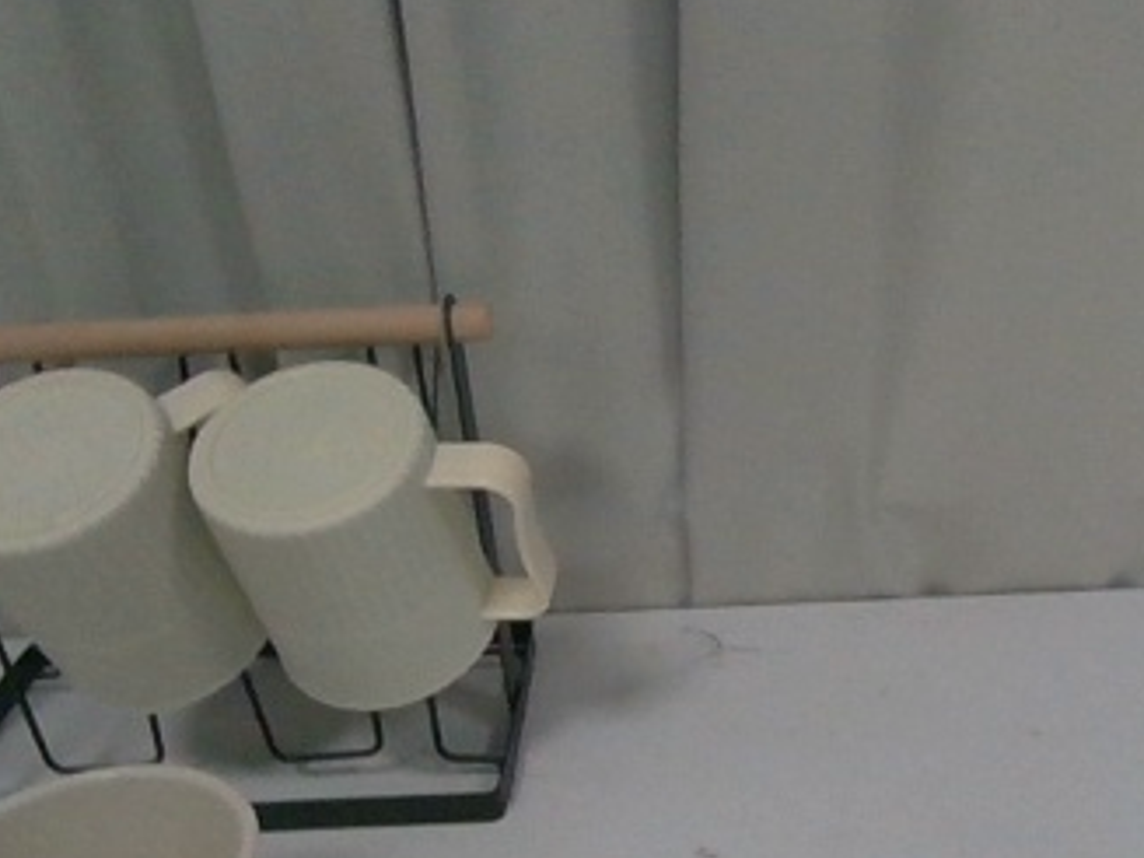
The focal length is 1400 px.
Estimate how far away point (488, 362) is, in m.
0.564
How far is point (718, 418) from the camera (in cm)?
58.8
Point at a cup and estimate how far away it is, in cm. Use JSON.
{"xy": [327, 488], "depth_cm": 42.8}
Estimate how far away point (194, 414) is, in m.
0.455
